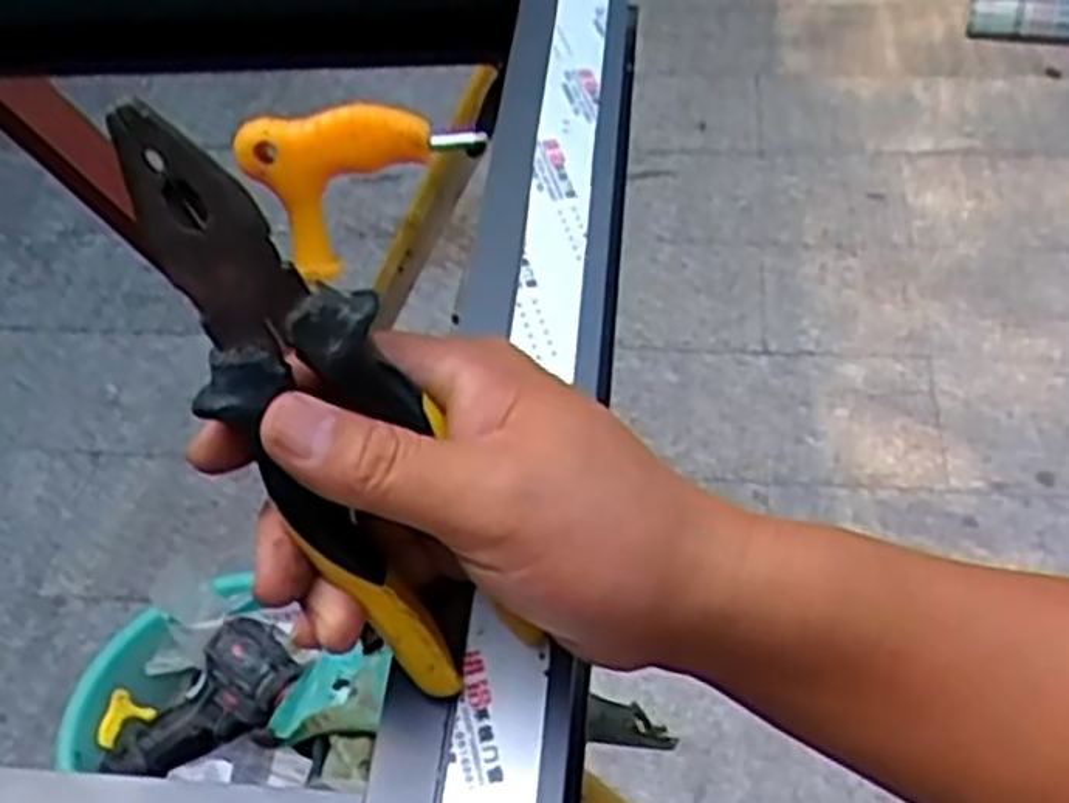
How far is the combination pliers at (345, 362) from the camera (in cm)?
31.5
